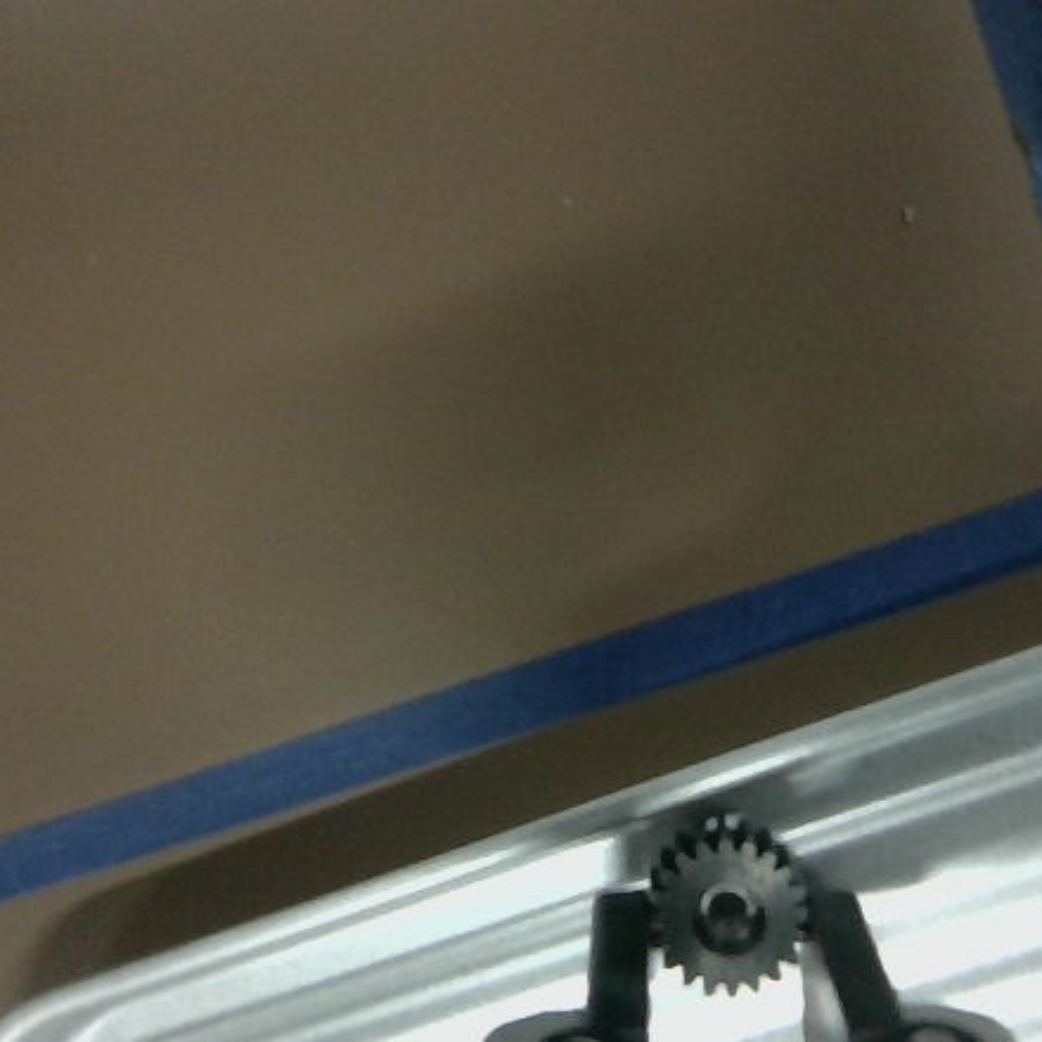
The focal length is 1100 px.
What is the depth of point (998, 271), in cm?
14.9
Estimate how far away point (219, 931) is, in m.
0.17
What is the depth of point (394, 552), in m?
0.16
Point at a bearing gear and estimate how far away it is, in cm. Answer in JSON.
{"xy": [725, 886], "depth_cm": 14.7}
